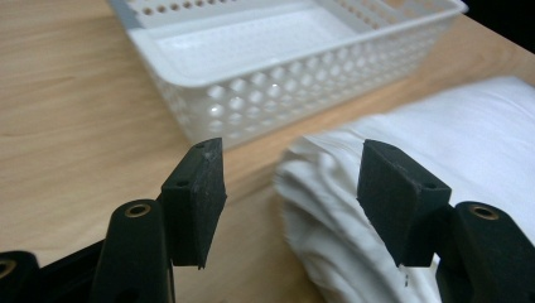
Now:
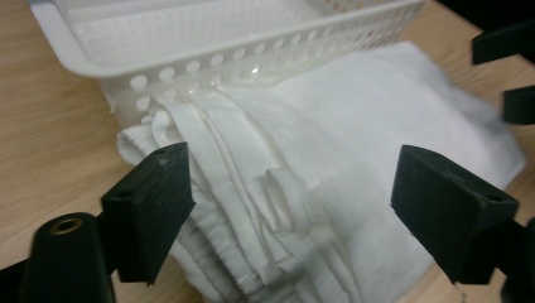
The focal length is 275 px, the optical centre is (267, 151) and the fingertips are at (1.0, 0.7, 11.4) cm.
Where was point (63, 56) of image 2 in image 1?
[160, 68]
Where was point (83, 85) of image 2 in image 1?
[146, 95]
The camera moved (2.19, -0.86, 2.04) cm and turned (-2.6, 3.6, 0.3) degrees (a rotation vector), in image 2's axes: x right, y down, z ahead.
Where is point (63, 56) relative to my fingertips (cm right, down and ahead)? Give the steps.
Same point in image 1: (160, 68)
Lens distortion: small
Corrected for the turn = (160, 68) rotated by (2.6, -3.6, -0.3) degrees = (137, 52)
Parallax in x = 137 - 63 = 74 px
Pixels from centre = 137 - 267 = -130 px
Depth = (focal length * move right - pixels from centre * move ahead) / parallax = (275 * 2.19 - (-130) * 2.04) / 74 = (602.25 - (-265.2)) / 74 = 867.45 / 74 = 11.7 cm
Right of the camera = (x - centre x) * depth / focal length = (63 - 267) * 11.7 / 275 = -8.7 cm
Down from the camera = (y - centre y) * depth / focal length = (56 - 151) * 11.7 / 275 = -4.0 cm
From the fingertips = (right, down, depth) - fingertips = (-8.7, -4.0, 11.7) - (1.0, 0.7, 11.4) = (-9.7, -4.7, 0.3) cm
Between the fingers? no
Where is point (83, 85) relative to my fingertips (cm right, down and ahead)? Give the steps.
Same point in image 1: (146, 95)
Lens distortion: small
Corrected for the turn = (146, 95) rotated by (2.6, -3.6, -0.3) degrees = (123, 81)
Parallax in x = 123 - 83 = 40 px
Pixels from centre = 123 - 267 = -144 px
Depth = (focal length * move right - pixels from centre * move ahead) / parallax = (275 * 2.19 - (-144) * 2.04) / 40 = (602.25 - (-293.76)) / 40 = 896.01 / 40 = 22.4 cm
Right of the camera: about -15.1 cm
Down from the camera: about -5.5 cm
From the fingertips = (right, down, depth) - fingertips = (-15.1, -5.5, 22.4) - (1.0, 0.7, 11.4) = (-16.1, -6.2, 11.0) cm
Between the fingers? no
